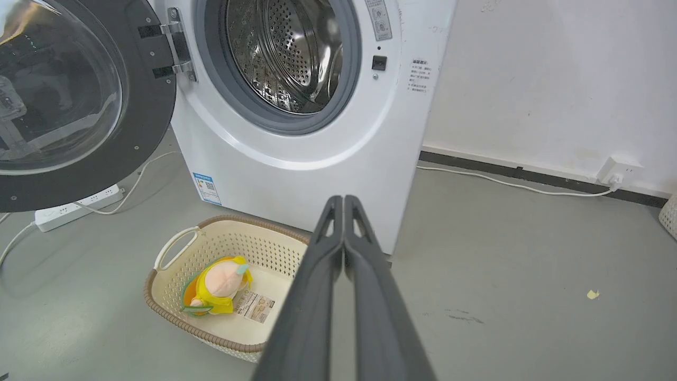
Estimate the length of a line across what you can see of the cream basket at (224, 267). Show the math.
Real size: about 25.3 cm
Edges: (195, 337), (246, 217)
Size in the image = sqrt((246 - 195)^2 + (337 - 217)^2) = 130 px
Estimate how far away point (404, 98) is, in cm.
42.3
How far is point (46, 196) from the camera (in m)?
0.447
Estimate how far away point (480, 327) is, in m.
0.560
